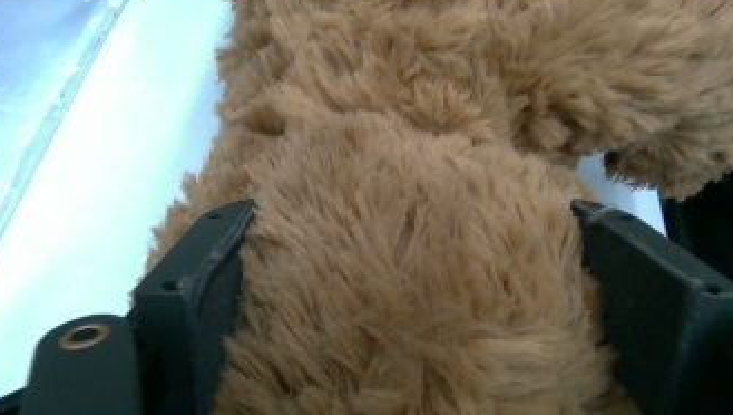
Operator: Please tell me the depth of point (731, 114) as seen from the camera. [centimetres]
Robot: The depth is 12.5 centimetres.
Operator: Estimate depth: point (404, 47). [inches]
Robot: Around 4.9 inches.
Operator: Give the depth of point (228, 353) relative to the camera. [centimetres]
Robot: It's 8.1 centimetres away.
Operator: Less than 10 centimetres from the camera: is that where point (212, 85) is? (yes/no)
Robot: no
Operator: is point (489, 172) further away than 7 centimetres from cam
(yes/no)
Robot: yes
